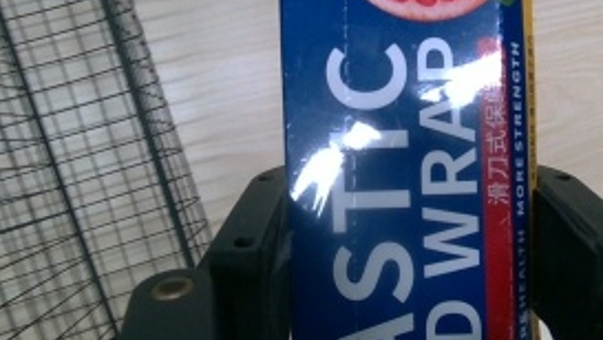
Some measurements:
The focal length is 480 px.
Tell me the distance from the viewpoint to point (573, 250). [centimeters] 7.4 centimeters
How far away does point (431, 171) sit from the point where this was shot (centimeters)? 8.3 centimeters
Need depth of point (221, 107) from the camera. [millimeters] 303 millimeters
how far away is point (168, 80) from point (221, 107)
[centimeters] 3.5 centimeters
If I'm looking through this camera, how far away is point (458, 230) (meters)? 0.082 meters
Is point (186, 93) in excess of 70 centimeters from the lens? No
